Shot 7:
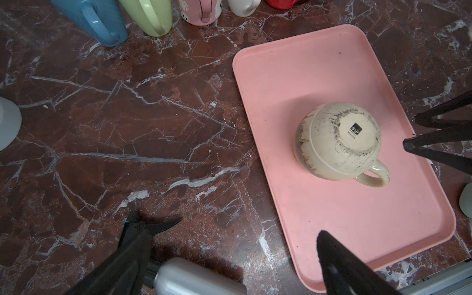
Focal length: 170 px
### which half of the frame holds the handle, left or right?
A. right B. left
A. right

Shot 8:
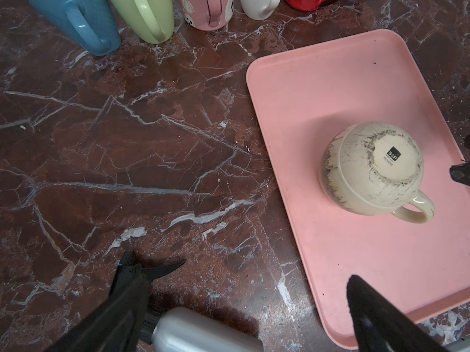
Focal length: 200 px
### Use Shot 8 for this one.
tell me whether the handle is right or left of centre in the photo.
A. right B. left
A. right

